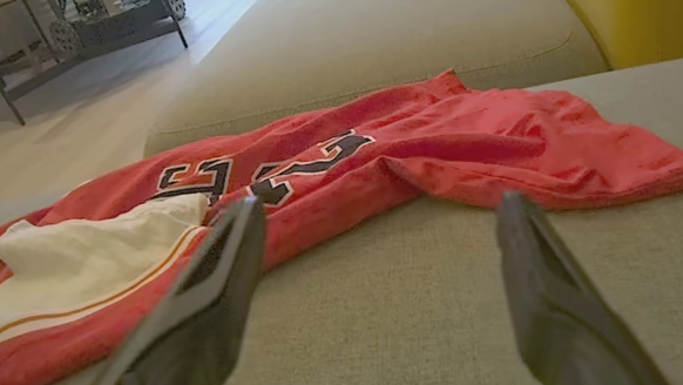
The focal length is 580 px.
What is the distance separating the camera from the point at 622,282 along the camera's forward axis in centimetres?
23.6

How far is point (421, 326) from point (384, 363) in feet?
0.075

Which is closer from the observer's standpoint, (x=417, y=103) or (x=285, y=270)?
(x=285, y=270)

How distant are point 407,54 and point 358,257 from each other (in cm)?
39.5

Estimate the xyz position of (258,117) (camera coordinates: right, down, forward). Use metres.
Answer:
(-0.093, -0.085, 0.663)

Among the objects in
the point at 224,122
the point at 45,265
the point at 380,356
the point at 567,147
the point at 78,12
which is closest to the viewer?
the point at 380,356

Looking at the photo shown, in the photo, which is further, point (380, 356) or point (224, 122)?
point (224, 122)

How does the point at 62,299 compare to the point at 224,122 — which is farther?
the point at 224,122

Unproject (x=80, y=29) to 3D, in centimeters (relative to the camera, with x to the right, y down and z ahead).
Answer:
(-127.9, -79.9, 287.7)

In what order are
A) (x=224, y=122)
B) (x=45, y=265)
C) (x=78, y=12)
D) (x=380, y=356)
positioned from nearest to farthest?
(x=380, y=356) → (x=45, y=265) → (x=224, y=122) → (x=78, y=12)

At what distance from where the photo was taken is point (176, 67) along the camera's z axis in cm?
226.7

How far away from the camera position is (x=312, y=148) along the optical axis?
379mm

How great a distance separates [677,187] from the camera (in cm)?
26.9

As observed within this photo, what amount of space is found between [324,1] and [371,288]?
28.25 inches

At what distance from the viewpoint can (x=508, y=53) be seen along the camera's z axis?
606 millimetres

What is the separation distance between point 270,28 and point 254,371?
685mm

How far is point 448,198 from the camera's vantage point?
1.035 feet

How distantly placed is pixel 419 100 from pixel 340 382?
24.2 cm

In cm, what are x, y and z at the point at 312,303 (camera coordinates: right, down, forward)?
(-1.3, 5.3, 28.0)

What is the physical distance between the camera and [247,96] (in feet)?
2.247

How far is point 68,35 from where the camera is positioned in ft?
9.400

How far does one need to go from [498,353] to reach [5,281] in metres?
0.306

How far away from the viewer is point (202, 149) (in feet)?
1.390
